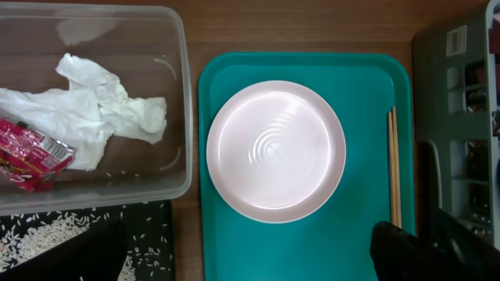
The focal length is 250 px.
In this image, the depth of the red-and-white wrapper is roughly 288 millimetres.
Projected onto the approach axis, the distance from the fingertips to the chopsticks comes to 249 millimetres.
The approach-axis offset between the TCP and the crumpled napkin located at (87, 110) is 213 millimetres.
Measured along the approach axis, the fingertips are short of the white plate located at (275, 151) by 236 millimetres.
With respect to the gripper tips, the lateral displacement of the chopsticks is 210 millimetres right.
The arm's lateral step to align the jaws with the white plate is 34 millimetres right.
Measured left/right from the fingertips, the crumpled napkin sits 193 millimetres left.
